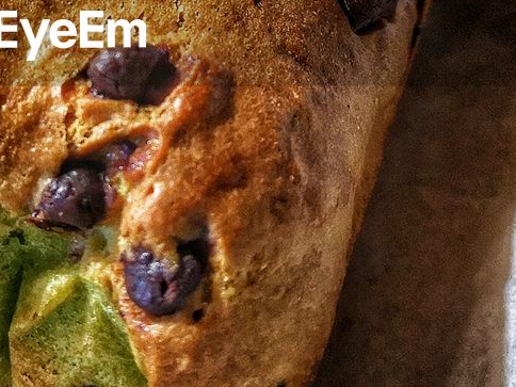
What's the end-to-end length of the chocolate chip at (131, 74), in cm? Around 1.3 centimeters long.
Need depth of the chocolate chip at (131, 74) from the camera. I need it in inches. The camera is 8.6 inches from the chocolate chip at (131, 74).
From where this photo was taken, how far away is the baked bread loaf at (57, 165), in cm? The depth is 21.9 centimeters.
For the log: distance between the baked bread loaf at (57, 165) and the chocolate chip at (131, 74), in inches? Around 0.7 inches, point to point.
